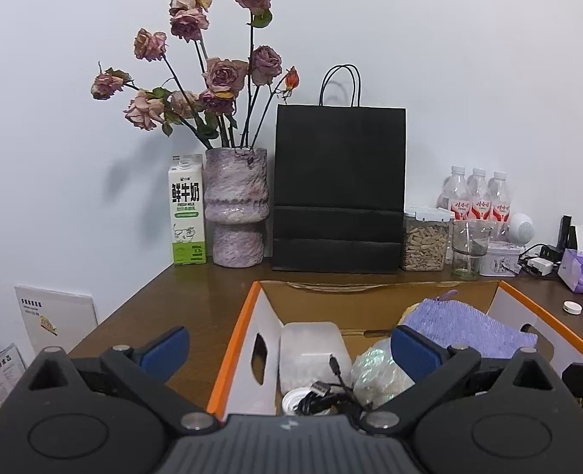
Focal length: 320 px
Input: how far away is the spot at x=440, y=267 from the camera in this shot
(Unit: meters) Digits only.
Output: 0.624
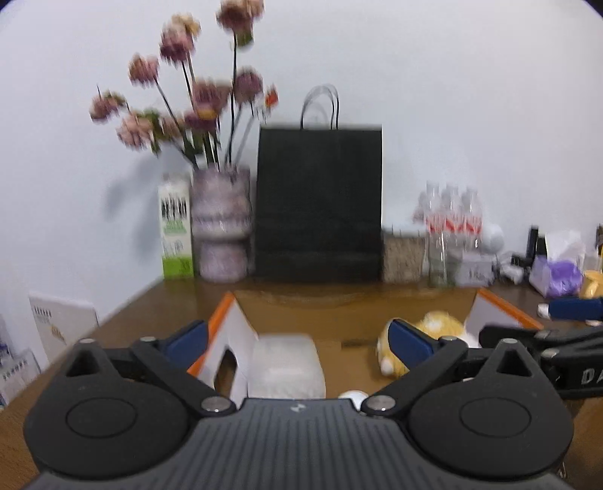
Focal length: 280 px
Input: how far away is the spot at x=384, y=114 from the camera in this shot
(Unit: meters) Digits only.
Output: 0.616
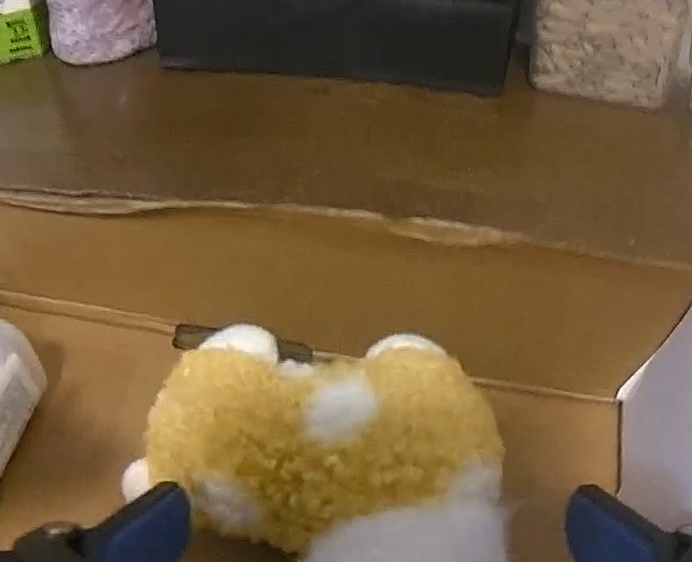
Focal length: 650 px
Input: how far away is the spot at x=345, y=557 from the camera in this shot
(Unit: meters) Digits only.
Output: 0.146
